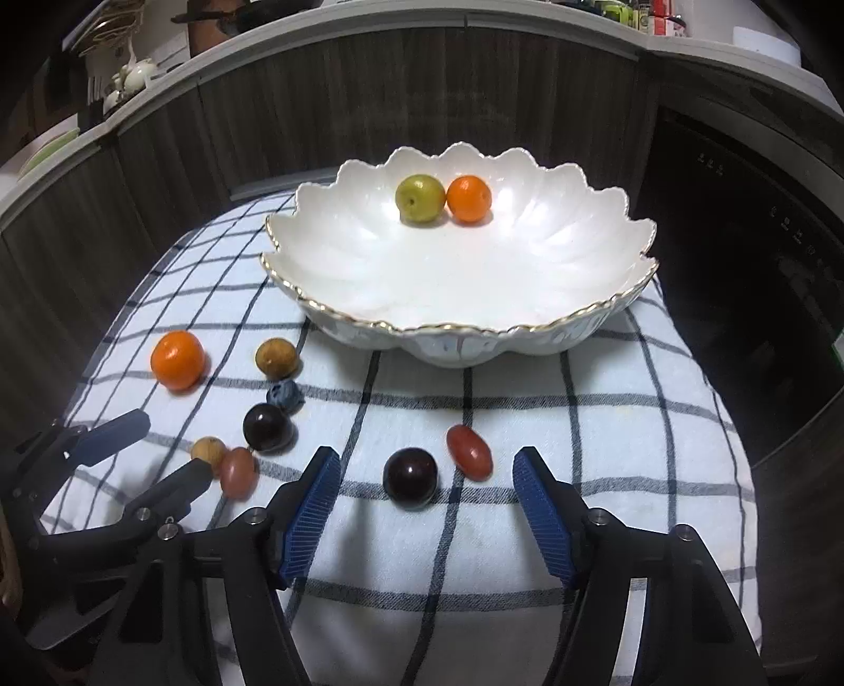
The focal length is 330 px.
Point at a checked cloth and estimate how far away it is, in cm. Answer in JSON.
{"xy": [607, 449], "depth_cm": 14.9}
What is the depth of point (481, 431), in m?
0.166
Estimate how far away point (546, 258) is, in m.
0.252
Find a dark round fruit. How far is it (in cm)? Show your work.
Pixel: (410, 478)
Edge pixels: (382, 477), (438, 480)
Size in the image = √((438 - 382)² + (480 - 477)²) = 56 px
Real size ≈ 2.4 cm
Depth = focal length · real size / size in the image = 330 · 2.4 / 56 = 14.1 cm
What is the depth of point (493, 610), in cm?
10.7
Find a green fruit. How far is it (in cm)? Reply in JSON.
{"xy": [420, 199], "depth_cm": 26.7}
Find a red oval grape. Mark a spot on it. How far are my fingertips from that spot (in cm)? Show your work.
Where the fingertips would meet: at (429, 453), depth ≈ 12.9 cm
Red oval grape: at (468, 453), depth ≈ 14.5 cm
Forward = object depth - fingertip depth = 14.5 - 12.9 = 1.6 cm
Right of the fingertips ≈ 1.8 cm
Down from the fingertips ≈ 0.5 cm
Straight-line distance = √(forward² + right² + down²) = √(1.6² + 1.8² + 0.5²) = 2.5 cm
